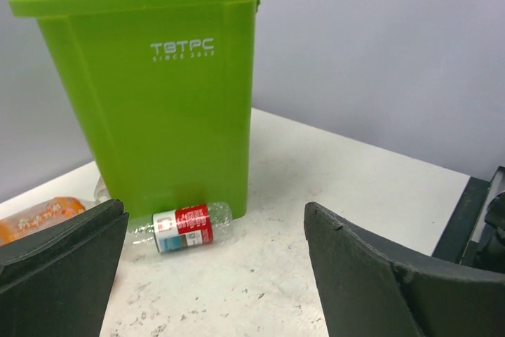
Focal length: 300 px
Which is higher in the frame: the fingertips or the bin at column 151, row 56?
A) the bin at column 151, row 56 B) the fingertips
A) the bin at column 151, row 56

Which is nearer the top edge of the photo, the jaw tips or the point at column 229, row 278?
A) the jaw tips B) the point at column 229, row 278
A) the jaw tips

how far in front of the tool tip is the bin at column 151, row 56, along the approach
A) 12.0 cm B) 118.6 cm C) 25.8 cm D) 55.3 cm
C) 25.8 cm

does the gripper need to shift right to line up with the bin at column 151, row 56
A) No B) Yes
A) No

